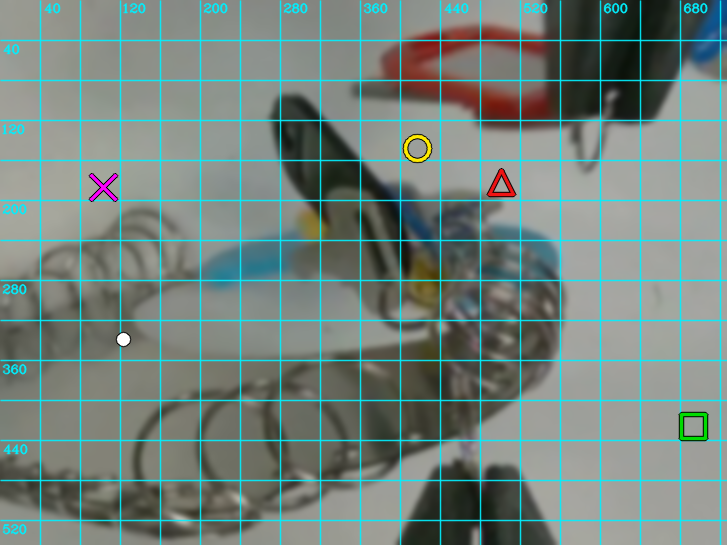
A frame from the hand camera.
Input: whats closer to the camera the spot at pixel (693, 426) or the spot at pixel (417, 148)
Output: spot at pixel (417, 148)
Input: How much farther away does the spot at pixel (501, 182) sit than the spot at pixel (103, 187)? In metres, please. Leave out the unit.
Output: 0.049
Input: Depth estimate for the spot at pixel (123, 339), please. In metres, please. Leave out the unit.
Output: 0.291
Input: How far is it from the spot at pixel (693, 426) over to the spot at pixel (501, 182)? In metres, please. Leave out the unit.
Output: 0.150
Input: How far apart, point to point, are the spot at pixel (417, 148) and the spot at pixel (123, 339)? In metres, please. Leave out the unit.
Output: 0.107
